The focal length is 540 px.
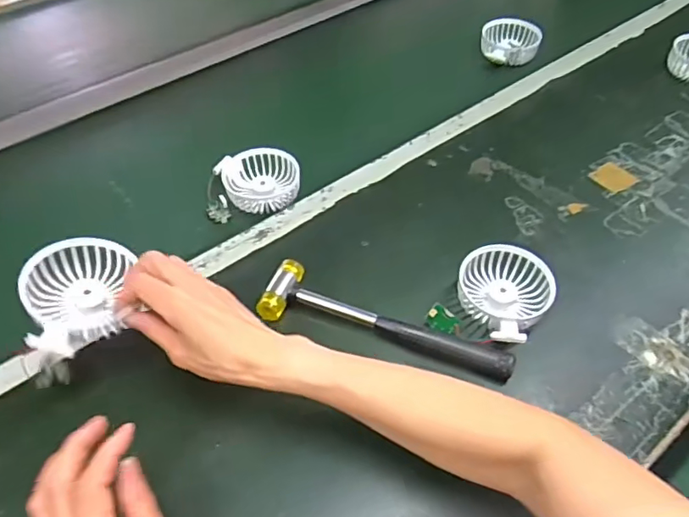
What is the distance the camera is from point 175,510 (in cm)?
38.8

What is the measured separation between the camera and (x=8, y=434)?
426 millimetres

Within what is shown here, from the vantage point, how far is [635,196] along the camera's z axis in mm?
631

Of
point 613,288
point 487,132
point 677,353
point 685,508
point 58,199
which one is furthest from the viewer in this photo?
point 58,199

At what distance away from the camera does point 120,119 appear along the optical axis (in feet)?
2.73

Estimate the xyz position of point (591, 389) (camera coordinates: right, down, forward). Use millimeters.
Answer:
(225, 120, 471)

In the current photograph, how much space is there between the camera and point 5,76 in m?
1.07

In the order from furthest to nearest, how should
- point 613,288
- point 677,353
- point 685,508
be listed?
1. point 613,288
2. point 677,353
3. point 685,508

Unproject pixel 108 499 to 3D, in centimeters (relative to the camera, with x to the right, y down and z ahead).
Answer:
(-14.3, 14.6, 31.4)

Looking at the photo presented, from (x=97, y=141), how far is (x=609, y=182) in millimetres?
694

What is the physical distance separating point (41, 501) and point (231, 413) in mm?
162

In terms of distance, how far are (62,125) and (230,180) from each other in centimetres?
29.0

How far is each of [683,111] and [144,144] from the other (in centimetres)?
77.6

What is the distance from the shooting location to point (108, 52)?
1.21 m

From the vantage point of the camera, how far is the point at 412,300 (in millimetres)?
525

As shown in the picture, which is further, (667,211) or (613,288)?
(667,211)

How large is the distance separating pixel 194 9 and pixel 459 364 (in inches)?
43.75

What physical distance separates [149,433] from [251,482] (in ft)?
0.31

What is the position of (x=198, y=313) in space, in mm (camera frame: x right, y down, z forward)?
(-109, 43, 407)

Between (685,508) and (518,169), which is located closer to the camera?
(685,508)

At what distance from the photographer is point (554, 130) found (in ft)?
2.29

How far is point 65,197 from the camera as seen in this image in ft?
2.56

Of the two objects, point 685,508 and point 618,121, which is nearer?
point 685,508
